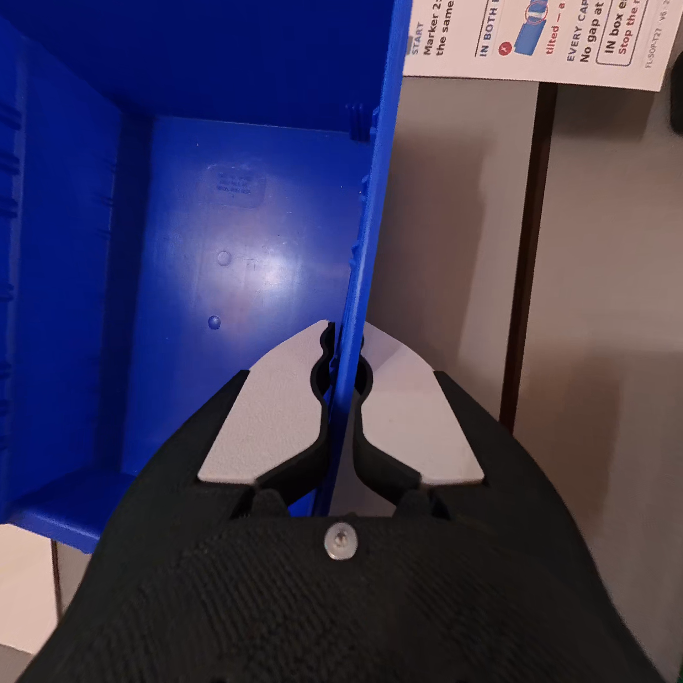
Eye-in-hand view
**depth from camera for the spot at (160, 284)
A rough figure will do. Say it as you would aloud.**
Twenty centimetres.

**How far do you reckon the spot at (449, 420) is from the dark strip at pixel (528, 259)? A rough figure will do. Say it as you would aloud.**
Eighteen centimetres.

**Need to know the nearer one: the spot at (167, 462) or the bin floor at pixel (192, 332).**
The spot at (167, 462).

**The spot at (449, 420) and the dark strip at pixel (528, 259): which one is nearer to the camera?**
The spot at (449, 420).

